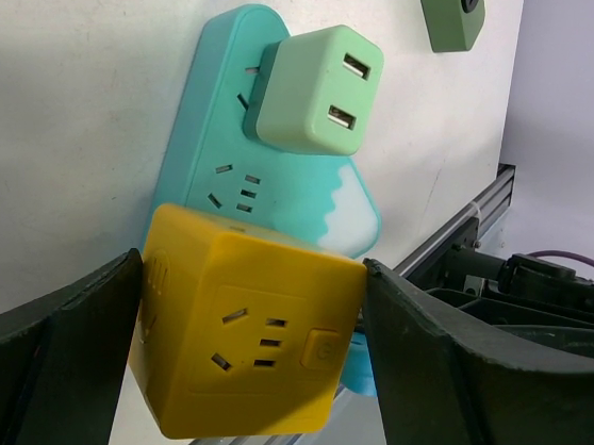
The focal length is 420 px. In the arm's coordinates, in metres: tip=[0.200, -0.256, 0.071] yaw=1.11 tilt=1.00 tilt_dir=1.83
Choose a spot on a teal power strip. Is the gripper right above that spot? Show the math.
Teal power strip: at (218, 161)
Going straight down, the gripper lands at: (253, 266)
Offset right in the picture ≈ 0.010 m, after correcting for the viewing angle (in raw pixels, the point is left of the landing spot)
Offset up in the picture ≈ 0.033 m
Picture right, in the arm's axes = (cos(yaw), sin(yaw)) = (cos(1.11), sin(1.11)) = (0.445, 0.896)
Picture up, in the arm's axes = (-sin(yaw), cos(yaw)) = (-0.896, 0.445)
Move = offset right × picture right + offset up × picture up = 0.010 × (0.445, 0.896) + 0.033 × (-0.896, 0.445) = (-0.025, 0.024) m
New position = tip + move = (0.200, -0.256) + (-0.025, 0.024) = (0.175, -0.232) m
Length of the move = √((-0.025)² + 0.024²) = 0.035 m
Lined up (within 0.02 m)? 0.035 ≥ 0.02, so no
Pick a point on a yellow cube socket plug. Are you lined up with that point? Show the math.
Yellow cube socket plug: at (245, 326)
Going straight down, the gripper lands at: (253, 266)
Offset right in the picture ≈ -0.028 m
Offset up in the picture ≈ -0.003 m
Picture right, in the arm's axes = (cos(yaw), sin(yaw)) = (cos(1.11), sin(1.11)) = (0.445, 0.896)
Picture up, in the arm's axes = (-sin(yaw), cos(yaw)) = (-0.896, 0.445)
Move = offset right × picture right + offset up × picture up = -0.028 × (0.445, 0.896) + (-0.003) × (-0.896, 0.445) = (-0.010, -0.026) m
New position = tip + move = (0.200, -0.256) + (-0.010, -0.026) = (0.190, -0.282) m
Length of the move = √((-0.010)² + (-0.026)²) = 0.028 m
Lined up (within 0.02 m)? 0.028 ≥ 0.02, so no
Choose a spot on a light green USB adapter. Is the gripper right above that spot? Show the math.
Light green USB adapter: at (314, 88)
Going straight down, the gripper lands at: (253, 266)
Offset right in the picture ≈ 0.016 m
Offset up in the picture ≈ 0.060 m
Picture right, in the arm's axes = (cos(yaw), sin(yaw)) = (cos(1.11), sin(1.11)) = (0.445, 0.896)
Picture up, in the arm's axes = (-sin(yaw), cos(yaw)) = (-0.896, 0.445)
Move = offset right × picture right + offset up × picture up = 0.016 × (0.445, 0.896) + 0.060 × (-0.896, 0.445) = (-0.047, 0.041) m
New position = tip + move = (0.200, -0.256) + (-0.047, 0.041) = (0.153, -0.215) m
Length of the move = √((-0.047)² + 0.041²) = 0.062 m
Lined up (within 0.02 m)? 0.062 ≥ 0.02, so no
